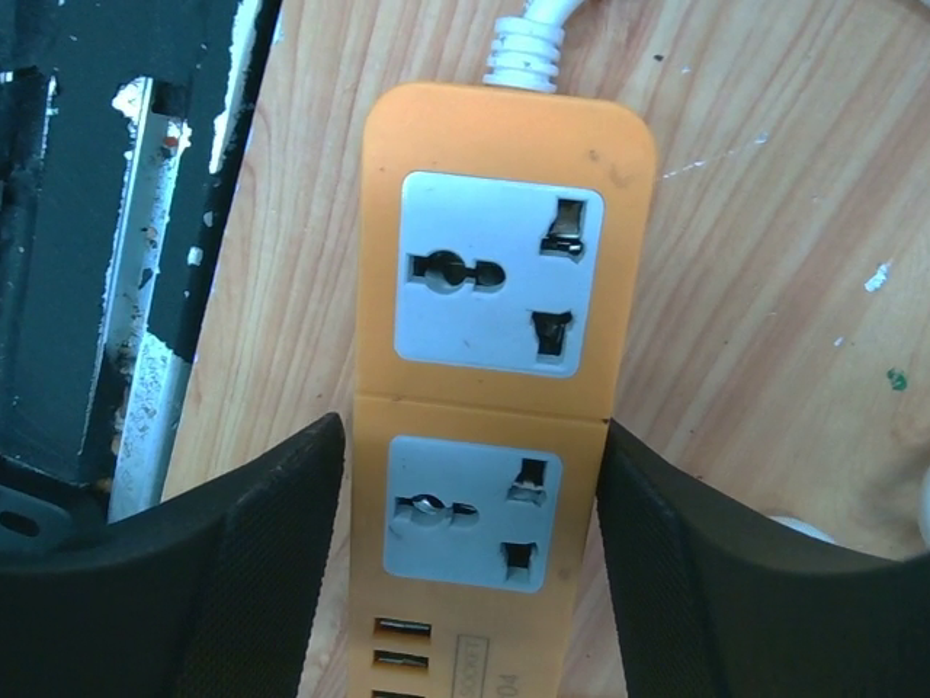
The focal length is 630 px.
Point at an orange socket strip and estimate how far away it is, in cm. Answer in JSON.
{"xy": [452, 640], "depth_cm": 13.7}
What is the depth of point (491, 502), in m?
0.124
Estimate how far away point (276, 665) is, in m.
0.107
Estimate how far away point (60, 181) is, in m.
0.141
